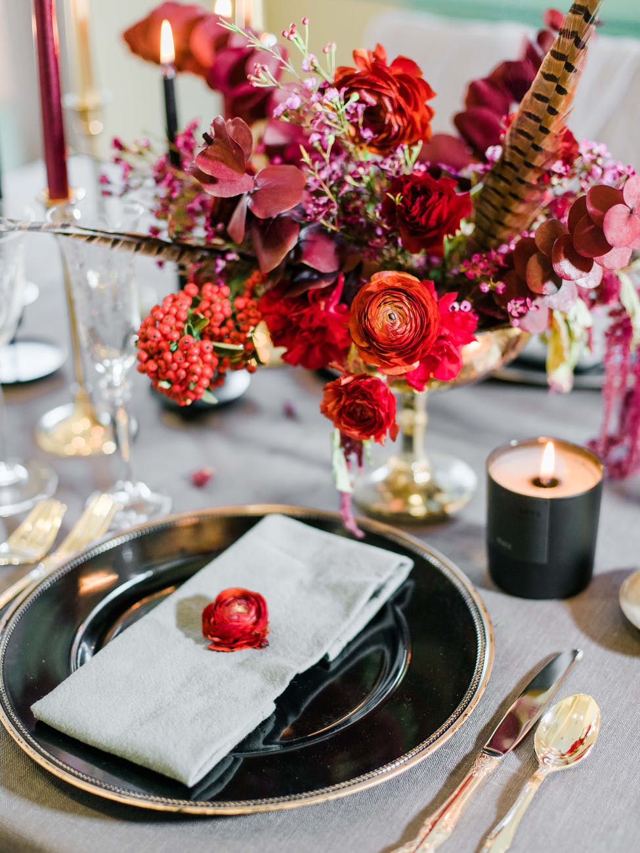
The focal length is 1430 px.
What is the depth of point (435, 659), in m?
0.835
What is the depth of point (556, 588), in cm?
89.8
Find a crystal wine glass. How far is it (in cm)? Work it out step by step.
Location: (111, 340)
Edge pixels: (101, 207), (136, 523)
Apparent size = √((136 - 101)² + (523 - 207)²) = 318 px
True size ≈ 21.5 cm
Distance from the camera = focal length · true size / apparent size = 1430 · 21.5 / 318 = 96.7 cm
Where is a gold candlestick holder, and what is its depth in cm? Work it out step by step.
Location: (79, 413)
Edge pixels: (63, 201), (76, 454)
Apparent size = √((76 - 63)² + (454 - 201)²) = 253 px
True size ≈ 19.5 cm
Distance from the camera = focal length · true size / apparent size = 1430 · 19.5 / 253 = 110.2 cm
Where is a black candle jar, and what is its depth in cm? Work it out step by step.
Location: (543, 518)
Edge pixels: (539, 598), (545, 437)
Apparent size = √((545 - 539)² + (598 - 437)²) = 161 px
True size ≈ 10.0 cm
Distance from the camera = focal length · true size / apparent size = 1430 · 10.0 / 161 = 88.8 cm
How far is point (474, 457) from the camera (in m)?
1.072
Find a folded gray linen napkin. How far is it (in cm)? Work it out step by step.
Location: (224, 688)
Edge pixels: (81, 739), (378, 548)
Apparent size = √((378 - 81)² + (739 - 548)²) = 353 px
True size ≈ 20.3 cm
Distance from the camera = focal length · true size / apparent size = 1430 · 20.3 / 353 = 82.2 cm
